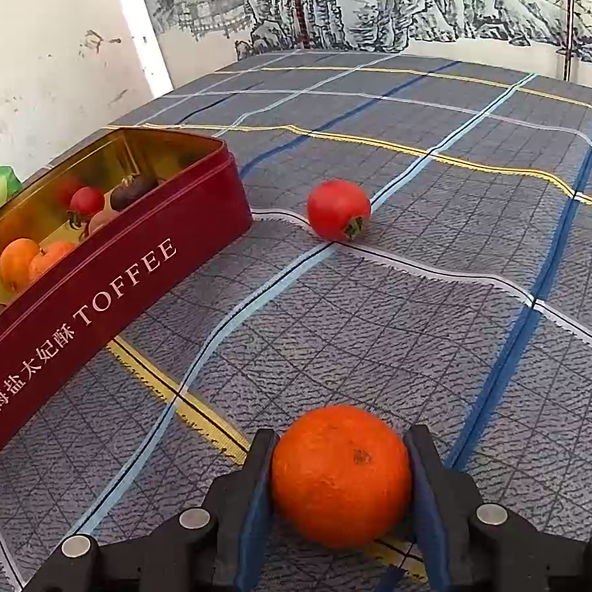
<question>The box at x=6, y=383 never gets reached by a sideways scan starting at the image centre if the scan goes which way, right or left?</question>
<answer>Right.</answer>
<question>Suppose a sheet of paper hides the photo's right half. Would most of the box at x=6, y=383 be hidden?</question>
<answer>No.</answer>
